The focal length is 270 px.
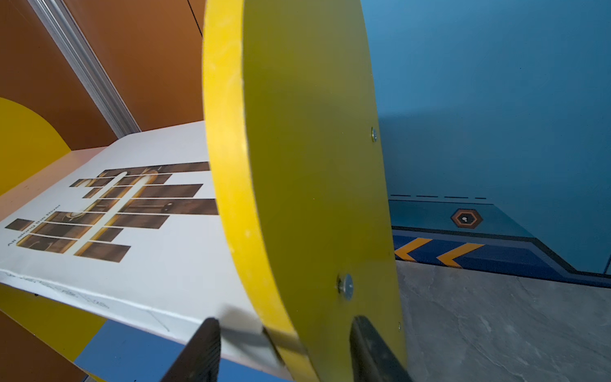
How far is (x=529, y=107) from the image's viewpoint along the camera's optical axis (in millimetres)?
374

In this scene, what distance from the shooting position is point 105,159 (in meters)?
0.262

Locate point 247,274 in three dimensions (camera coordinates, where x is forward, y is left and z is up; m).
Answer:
(0.074, 0.016, -0.021)

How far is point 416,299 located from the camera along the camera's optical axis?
21.26 inches

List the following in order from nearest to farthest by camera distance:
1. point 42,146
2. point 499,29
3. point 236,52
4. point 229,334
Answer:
point 236,52, point 229,334, point 499,29, point 42,146

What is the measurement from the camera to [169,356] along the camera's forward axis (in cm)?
41.4

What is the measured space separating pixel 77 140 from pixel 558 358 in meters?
0.952

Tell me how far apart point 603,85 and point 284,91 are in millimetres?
443

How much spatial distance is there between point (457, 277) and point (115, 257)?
57.5 centimetres

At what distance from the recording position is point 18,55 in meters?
0.488

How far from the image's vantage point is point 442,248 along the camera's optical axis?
56.9 cm

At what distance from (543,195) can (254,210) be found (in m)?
0.525

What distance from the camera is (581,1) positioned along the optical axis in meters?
0.300

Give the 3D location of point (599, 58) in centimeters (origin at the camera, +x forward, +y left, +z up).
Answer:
(32.4, -32.5, 13.9)

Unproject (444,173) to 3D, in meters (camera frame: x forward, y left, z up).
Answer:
(0.473, -0.228, 0.029)

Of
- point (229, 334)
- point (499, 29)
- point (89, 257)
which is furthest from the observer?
point (499, 29)

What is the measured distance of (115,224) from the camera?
16.4cm

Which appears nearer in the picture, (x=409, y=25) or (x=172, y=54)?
(x=409, y=25)

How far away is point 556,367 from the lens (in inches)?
16.67

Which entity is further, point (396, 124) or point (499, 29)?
point (396, 124)

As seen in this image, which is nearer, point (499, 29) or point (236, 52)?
point (236, 52)

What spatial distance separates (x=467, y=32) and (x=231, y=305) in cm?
40.1

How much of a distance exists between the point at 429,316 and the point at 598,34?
426mm
